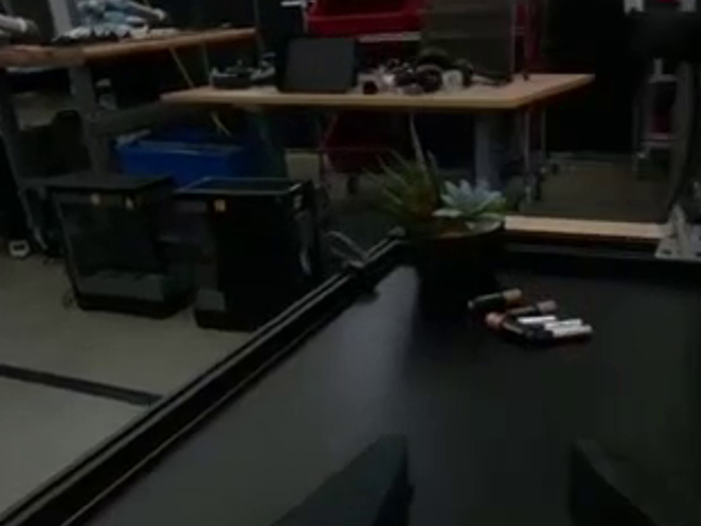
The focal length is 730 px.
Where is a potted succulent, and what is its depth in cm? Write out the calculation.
Location: (448, 214)
Opposite edges: (407, 245), (506, 203)
Size in pixels = sqrt((506 - 407)**2 + (245 - 203)**2) = 108 px
Real size ~ 10.4 cm
Distance from the camera = focal length * real size / size in pixels = 730 * 10.4 / 108 = 70.3 cm
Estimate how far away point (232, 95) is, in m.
3.06
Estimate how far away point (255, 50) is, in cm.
371.4
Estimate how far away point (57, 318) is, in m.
2.86
